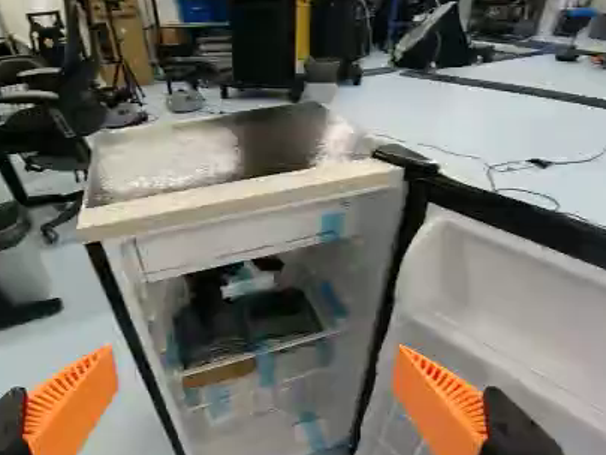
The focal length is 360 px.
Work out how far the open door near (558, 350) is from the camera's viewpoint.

42.8 centimetres from the camera.

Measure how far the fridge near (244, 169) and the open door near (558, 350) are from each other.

About 44.6 centimetres.

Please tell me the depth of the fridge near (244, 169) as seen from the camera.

The fridge near (244, 169) sits about 51.8 centimetres away.

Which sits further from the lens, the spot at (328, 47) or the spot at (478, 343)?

The spot at (328, 47), I'd say.

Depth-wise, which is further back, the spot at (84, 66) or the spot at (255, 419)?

The spot at (84, 66), by depth.

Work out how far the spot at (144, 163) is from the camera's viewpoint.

The spot at (144, 163) sits about 53.7 centimetres away.

